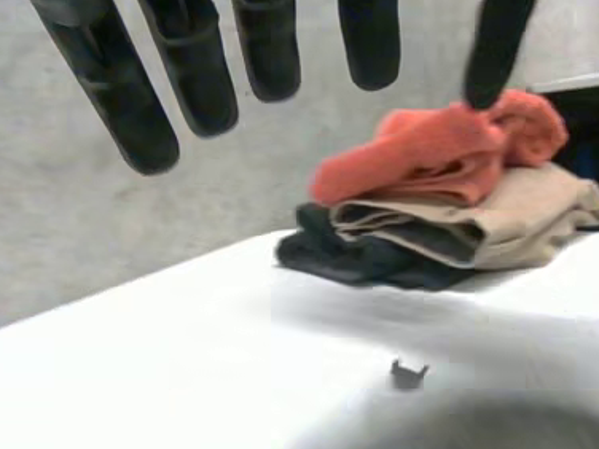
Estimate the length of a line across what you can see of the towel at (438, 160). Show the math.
Physical size ≈ 8.3 cm
Opposite edges: (429, 111), (446, 202)
Size in the image = √((446 − 429)² + (202 − 111)²) = 93 px
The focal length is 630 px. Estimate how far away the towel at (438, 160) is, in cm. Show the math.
Distance from the camera = focal length × physical size ÷ size in the image = 630 × 8.3 ÷ 93 = 56.2 cm
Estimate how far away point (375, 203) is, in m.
0.576
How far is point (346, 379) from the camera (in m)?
0.414
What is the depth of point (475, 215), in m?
0.528
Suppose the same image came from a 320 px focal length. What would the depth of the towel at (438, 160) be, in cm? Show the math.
Distance from the camera = focal length × physical size ÷ size in the image = 320 × 8.3 ÷ 93 = 28.6 cm
